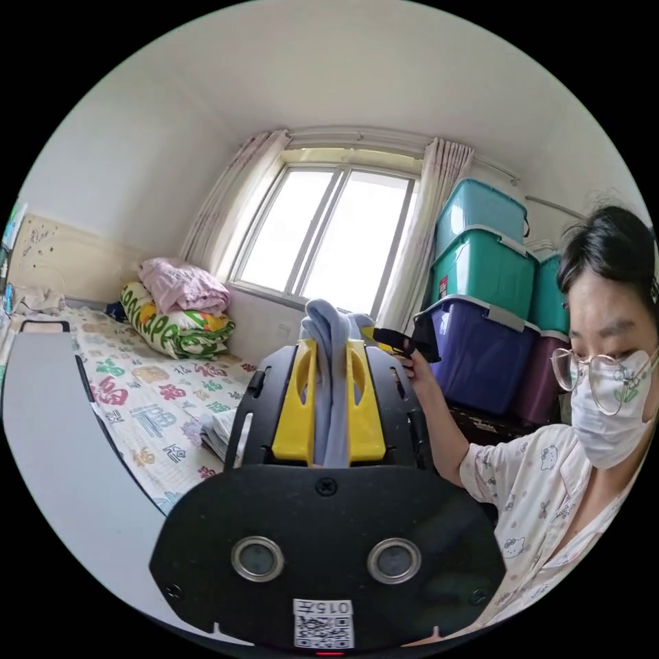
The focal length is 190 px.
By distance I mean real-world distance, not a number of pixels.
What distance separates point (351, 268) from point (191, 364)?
1808 mm

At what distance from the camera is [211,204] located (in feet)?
6.39

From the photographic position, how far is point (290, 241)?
7.242ft

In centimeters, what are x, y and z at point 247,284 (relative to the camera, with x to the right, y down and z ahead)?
(-101.6, -61.8, 216.6)

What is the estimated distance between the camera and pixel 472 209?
0.75 meters

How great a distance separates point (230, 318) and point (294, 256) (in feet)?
3.40

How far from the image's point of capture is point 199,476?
47.5 centimetres

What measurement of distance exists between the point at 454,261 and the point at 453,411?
2.669 feet

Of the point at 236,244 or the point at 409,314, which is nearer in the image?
the point at 409,314

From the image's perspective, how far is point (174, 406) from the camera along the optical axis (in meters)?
0.77

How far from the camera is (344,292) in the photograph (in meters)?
2.01

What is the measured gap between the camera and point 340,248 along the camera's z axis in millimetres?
2038

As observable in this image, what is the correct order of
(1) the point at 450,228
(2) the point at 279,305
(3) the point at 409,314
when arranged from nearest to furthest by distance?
(1) the point at 450,228 → (3) the point at 409,314 → (2) the point at 279,305

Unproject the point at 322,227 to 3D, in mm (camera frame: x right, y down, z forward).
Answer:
(-104, -1273, 2068)

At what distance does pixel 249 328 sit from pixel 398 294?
144.3cm

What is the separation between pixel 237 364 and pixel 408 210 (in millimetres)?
2493

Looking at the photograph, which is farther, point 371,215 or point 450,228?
point 371,215

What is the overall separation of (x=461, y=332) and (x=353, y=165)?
2678 millimetres

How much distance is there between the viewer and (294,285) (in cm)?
211.8

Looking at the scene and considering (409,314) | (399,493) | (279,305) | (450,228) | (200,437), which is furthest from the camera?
(279,305)

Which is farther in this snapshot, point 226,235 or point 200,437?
point 226,235

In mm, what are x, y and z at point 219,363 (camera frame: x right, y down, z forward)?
(-1050, 262, 1624)

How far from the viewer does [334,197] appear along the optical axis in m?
2.06
